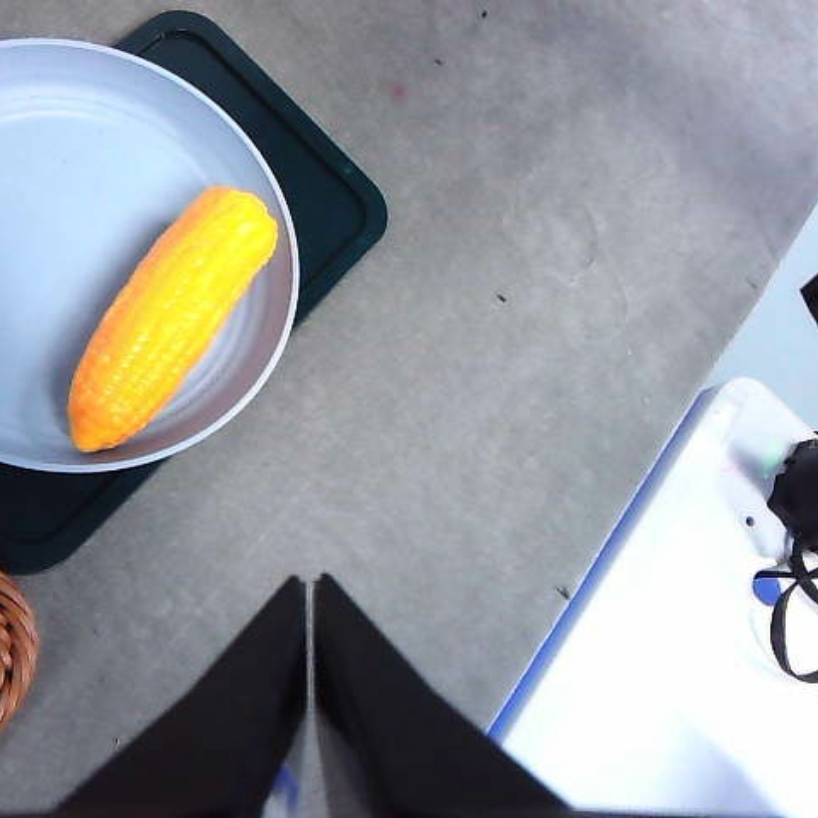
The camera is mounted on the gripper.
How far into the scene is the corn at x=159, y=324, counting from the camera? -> About 32.5 cm
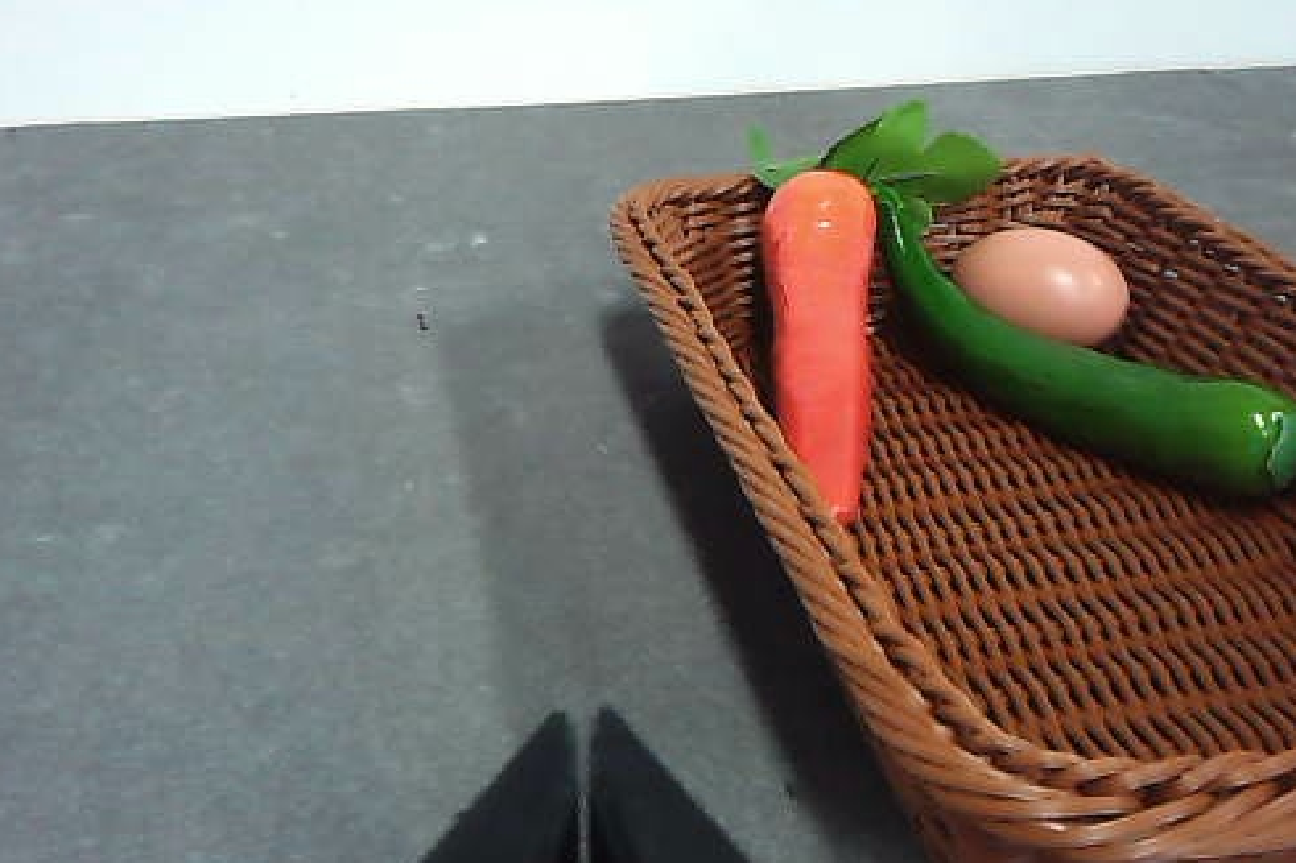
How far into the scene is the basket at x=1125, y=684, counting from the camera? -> About 28.7 cm
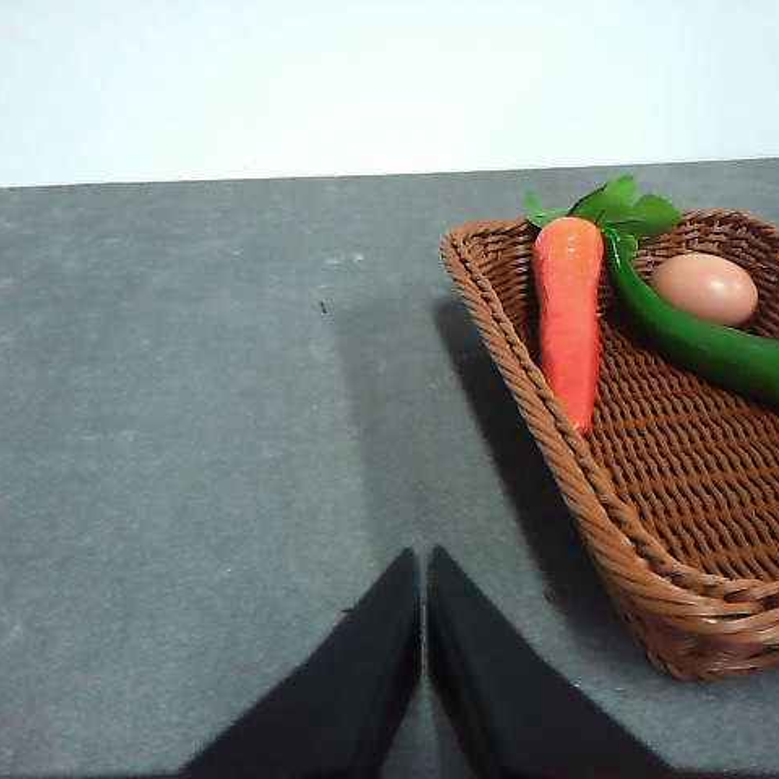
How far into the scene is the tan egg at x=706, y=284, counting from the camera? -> About 40.4 cm
